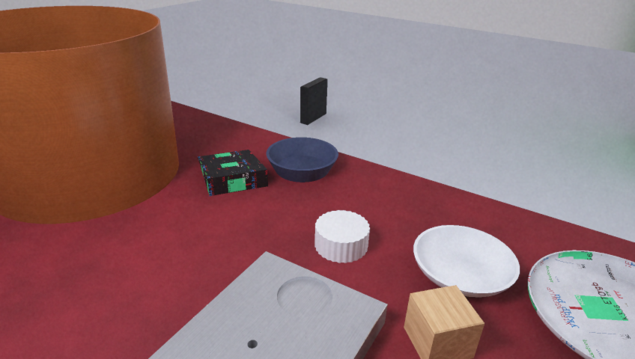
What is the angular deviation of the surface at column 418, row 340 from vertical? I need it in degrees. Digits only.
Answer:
0
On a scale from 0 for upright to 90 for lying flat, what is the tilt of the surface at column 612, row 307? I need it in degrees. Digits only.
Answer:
90
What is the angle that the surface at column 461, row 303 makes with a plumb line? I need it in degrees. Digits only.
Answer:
90
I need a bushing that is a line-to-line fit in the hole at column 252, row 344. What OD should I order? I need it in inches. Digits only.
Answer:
0.3
